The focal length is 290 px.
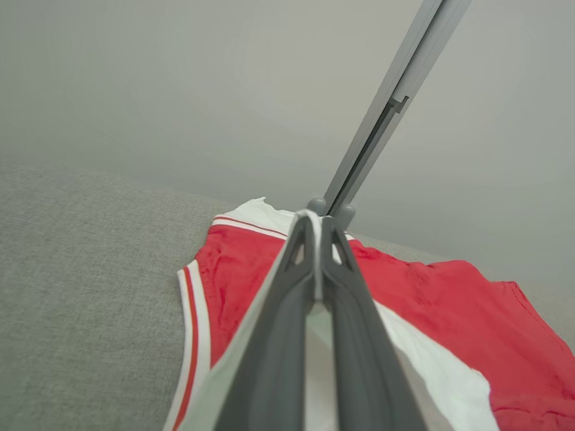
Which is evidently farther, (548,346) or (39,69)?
(39,69)

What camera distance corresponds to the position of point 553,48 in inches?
17.96

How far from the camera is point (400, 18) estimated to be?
44.0cm

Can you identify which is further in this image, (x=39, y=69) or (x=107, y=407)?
(x=39, y=69)

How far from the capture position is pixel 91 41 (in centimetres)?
46.4

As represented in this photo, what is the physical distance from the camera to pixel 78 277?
0.685 ft

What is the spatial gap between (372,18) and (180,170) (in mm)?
439

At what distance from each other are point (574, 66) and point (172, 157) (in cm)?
79.3

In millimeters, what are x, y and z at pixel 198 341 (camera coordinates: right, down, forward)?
(-55, 80, 195)

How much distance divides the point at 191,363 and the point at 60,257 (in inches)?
4.72

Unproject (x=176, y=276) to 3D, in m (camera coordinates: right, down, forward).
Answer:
(-0.082, 0.045, 0.231)

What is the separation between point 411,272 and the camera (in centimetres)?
32.8

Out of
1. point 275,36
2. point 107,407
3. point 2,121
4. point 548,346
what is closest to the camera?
point 107,407

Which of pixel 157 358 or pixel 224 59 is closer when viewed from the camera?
pixel 157 358

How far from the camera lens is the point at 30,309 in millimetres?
184

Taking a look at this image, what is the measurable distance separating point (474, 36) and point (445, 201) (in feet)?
1.16

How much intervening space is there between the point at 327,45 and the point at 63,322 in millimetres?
483

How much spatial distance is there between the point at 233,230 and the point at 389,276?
171 millimetres

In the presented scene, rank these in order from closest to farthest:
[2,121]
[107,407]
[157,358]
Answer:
1. [107,407]
2. [157,358]
3. [2,121]

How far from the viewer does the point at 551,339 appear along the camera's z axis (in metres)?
0.30

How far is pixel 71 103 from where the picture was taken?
520mm

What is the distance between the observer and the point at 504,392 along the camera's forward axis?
225mm

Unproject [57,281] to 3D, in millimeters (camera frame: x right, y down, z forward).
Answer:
(-146, 42, 202)
